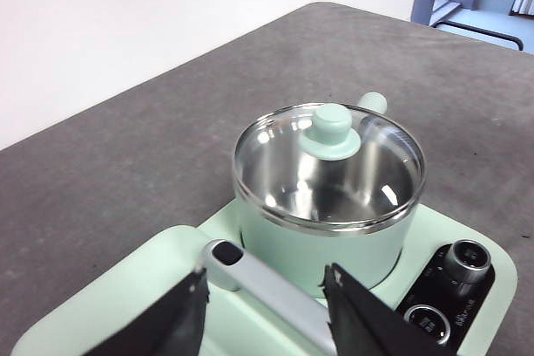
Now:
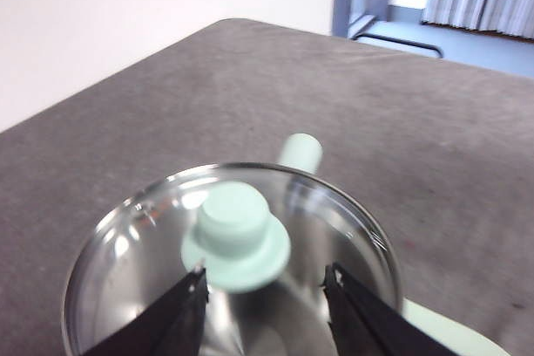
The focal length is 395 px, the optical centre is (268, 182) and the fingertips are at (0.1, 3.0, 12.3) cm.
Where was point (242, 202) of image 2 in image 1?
[339, 112]
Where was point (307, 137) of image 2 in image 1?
[378, 95]
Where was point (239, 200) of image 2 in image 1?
[338, 110]
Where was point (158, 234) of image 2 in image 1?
[283, 139]
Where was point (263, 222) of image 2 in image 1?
[348, 125]
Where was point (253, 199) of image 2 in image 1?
[346, 112]
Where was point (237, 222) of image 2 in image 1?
[335, 121]
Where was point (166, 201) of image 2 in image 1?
[288, 120]
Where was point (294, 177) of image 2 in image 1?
[367, 116]
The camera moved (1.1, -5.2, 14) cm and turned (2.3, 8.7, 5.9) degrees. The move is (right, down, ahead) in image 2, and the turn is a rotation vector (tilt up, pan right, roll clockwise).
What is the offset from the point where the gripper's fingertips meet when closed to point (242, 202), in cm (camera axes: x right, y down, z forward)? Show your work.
Same point in image 1: (339, 112)
Lens distortion: small
Corrected for the turn = (339, 112) rotated by (-2.3, -8.7, -5.9) degrees = (272, 125)
Parallax in y = 125 - 202 = -77 px
Pixels from centre = 125 - 182 = -57 px
Depth = (focal length * move down - pixels from centre * move ahead) / parallax = (395 * (-5.2) - (-57) * 14) / (-77) = (-2054 - (-798)) / (-77) = -1256 / (-77) = 16.3 cm
Right of the camera = (x - centre x) * depth / focal length = (242 - 268) * 16.3 / 395 = -1.1 cm
Down from the camera = (y - centre y) * depth / focal length = (202 - 182) * 16.3 / 395 = 0.8 cm
From the fingertips = (right, down, depth) - fingertips = (-1.1, 0.8, 16.3) - (0.1, 3.0, 12.3) = (-1.2, -2.2, 4.0) cm
Between the fingers? no
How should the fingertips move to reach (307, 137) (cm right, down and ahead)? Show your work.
Same point in image 1: (378, 95)
Lens distortion: small
Corrected for the turn = (378, 95) rotated by (-2.3, -8.7, -5.9) degrees = (307, 106)
Parallax in y = 106 - 137 = -31 px
Pixels from centre = 106 - 182 = -76 px
Depth = (focal length * move down - pixels from centre * move ahead) / parallax = (395 * (-5.2) - (-76) * 14) / (-31) = (-2054 - (-1064)) / (-31) = -990 / (-31) = 31.9 cm
Right of the camera = (x - centre x) * depth / focal length = (307 - 268) * 31.9 / 395 = 3.1 cm
Down from the camera = (y - centre y) * depth / focal length = (137 - 182) * 31.9 / 395 = -3.6 cm
From the fingertips = (right, down, depth) - fingertips = (3.1, -3.6, 31.9) - (0.1, 3.0, 12.3) = (3.0, -6.6, 19.6) cm
Between the fingers? no
